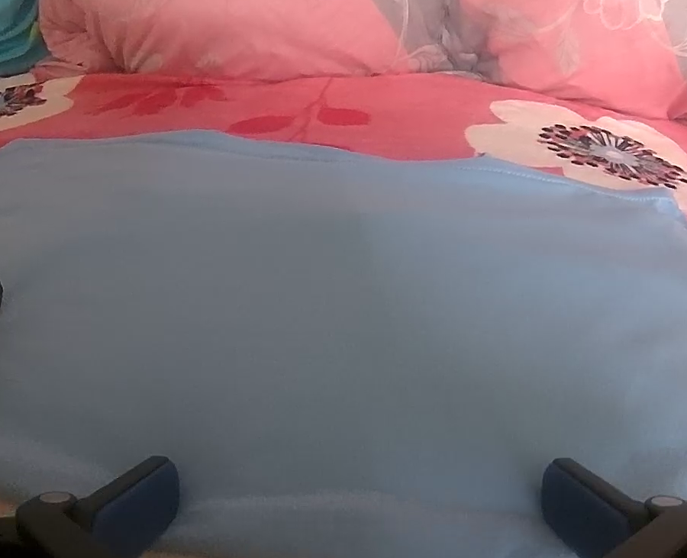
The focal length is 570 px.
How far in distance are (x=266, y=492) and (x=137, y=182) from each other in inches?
8.54

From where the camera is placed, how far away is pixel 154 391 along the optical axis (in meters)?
0.167

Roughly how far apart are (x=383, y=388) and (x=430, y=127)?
0.330 m

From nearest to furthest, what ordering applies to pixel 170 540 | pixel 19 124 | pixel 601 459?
1. pixel 170 540
2. pixel 601 459
3. pixel 19 124

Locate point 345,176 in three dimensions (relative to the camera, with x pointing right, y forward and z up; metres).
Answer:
(0.001, 0.313, 0.057)

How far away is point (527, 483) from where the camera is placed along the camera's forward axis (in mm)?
140

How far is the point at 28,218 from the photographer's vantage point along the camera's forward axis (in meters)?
0.266

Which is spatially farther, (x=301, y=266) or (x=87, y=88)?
(x=87, y=88)

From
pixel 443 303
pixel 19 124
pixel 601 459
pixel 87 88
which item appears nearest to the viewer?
pixel 601 459

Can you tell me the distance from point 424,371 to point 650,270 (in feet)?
0.449

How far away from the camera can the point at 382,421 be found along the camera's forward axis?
16.0 cm

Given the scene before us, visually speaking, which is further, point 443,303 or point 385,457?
point 443,303

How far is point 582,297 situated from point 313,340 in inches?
4.34

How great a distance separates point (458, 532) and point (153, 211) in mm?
212

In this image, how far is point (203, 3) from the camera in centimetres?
49.3

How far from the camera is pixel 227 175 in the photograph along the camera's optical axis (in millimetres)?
310

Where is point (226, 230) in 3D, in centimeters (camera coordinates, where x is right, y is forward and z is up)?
(-5.3, 25.6, 2.2)

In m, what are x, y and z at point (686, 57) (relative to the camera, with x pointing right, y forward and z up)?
(0.332, 0.458, 0.227)

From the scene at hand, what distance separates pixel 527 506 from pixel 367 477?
43mm

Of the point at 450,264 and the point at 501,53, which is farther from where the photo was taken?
the point at 501,53

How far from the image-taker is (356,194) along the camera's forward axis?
295mm

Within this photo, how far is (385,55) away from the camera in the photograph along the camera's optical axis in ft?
1.813

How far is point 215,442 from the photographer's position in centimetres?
15.1
